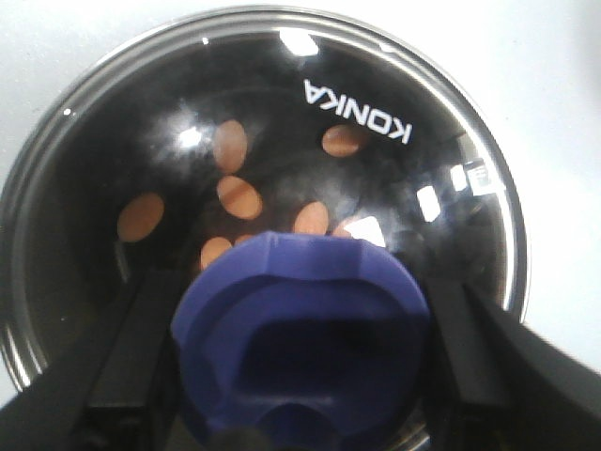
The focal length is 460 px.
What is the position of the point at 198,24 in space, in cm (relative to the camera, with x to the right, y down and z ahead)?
(-3.2, -5.6, 14.4)

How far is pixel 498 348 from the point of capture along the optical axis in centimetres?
8.8

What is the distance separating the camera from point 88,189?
171 mm

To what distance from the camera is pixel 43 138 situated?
143 mm

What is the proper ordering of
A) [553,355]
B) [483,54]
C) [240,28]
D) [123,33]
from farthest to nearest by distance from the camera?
1. [483,54]
2. [123,33]
3. [240,28]
4. [553,355]

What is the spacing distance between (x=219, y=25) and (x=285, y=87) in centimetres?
4.5

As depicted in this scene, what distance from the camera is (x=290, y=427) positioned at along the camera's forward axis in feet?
0.327

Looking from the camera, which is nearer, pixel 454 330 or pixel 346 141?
pixel 454 330

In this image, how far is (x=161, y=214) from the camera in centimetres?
22.2

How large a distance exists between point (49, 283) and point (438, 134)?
0.144 m

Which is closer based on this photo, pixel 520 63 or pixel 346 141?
pixel 346 141

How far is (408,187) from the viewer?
0.702 feet

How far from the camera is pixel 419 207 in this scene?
21.3 centimetres

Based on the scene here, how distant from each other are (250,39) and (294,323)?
0.311 feet

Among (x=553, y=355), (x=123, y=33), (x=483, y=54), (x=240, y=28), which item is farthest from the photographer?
(x=483, y=54)

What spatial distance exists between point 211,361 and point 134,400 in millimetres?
24

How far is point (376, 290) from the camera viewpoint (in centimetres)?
9.5

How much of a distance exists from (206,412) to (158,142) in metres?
0.125

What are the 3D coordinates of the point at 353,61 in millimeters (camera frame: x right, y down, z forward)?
(17, -48, 154)

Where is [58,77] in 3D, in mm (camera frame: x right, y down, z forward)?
(-115, -60, 219)

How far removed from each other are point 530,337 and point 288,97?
13.9 cm

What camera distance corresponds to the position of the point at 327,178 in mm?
239
